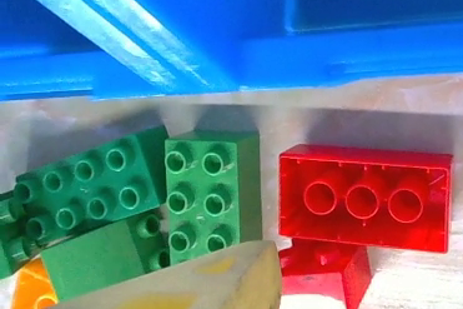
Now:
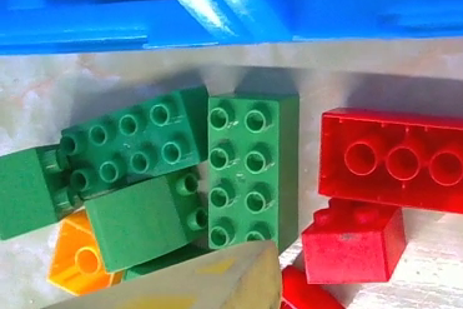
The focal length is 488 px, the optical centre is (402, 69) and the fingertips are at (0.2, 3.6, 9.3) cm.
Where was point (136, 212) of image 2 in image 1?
[96, 257]
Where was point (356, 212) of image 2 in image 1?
[317, 252]
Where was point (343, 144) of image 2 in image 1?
[302, 184]
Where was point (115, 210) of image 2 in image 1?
[73, 257]
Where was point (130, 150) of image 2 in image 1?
[87, 196]
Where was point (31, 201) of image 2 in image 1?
out of view
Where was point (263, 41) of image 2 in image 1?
[212, 92]
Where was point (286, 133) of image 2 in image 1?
[245, 173]
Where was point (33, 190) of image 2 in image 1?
out of view
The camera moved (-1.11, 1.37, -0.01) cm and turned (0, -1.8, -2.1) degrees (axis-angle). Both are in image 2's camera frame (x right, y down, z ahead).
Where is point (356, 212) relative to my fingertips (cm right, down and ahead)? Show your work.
In image 1: (317, 252)
Lens distortion: small
With the camera's turn undone = (317, 252) rotated by (0, 1.8, 2.1) degrees = (326, 248)
Disparity in y = 248 - 212 = 36 px
Pixels from centre = 248 - 69 = 179 px
Depth = (focal length * move down - pixels from centre * move ahead) / disparity = (488 * 1.37 - 179 * (-0.01)) / 36 = (668.56 - (-1.79)) / 36 = 670.35 / 36 = 18.6 cm
Right of the camera = (x - centre x) * depth / focal length = (356 - 402) * 18.6 / 488 = -1.8 cm
Down from the camera = (y - centre y) * depth / focal length = (212 - 69) * 18.6 / 488 = 5.5 cm
Offset = (right, down, depth) - fingertips = (-1.8, 5.5, 18.6) - (0.2, 3.6, 9.3) = (-2.0, 1.9, 9.3) cm
Would closing now pinch that exact spot? no
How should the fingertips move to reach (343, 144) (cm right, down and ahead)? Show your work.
In image 1: (302, 184)
Lens distortion: small
With the camera's turn undone = (302, 184) rotated by (0, 1.8, 2.1) degrees = (314, 180)
Disparity in y = 180 - 144 = 36 px
Pixels from centre = 180 - 69 = 111 px
Depth = (focal length * move down - pixels from centre * move ahead) / disparity = (488 * 1.37 - 111 * (-0.01)) / 36 = (668.56 - (-1.11)) / 36 = 669.67 / 36 = 18.6 cm
Right of the camera = (x - centre x) * depth / focal length = (343 - 402) * 18.6 / 488 = -2.2 cm
Down from the camera = (y - centre y) * depth / focal length = (144 - 69) * 18.6 / 488 = 2.9 cm
Offset = (right, down, depth) - fingertips = (-2.2, 2.9, 18.6) - (0.2, 3.6, 9.3) = (-2.4, -0.7, 9.3) cm
Would closing now pinch that exact spot? no
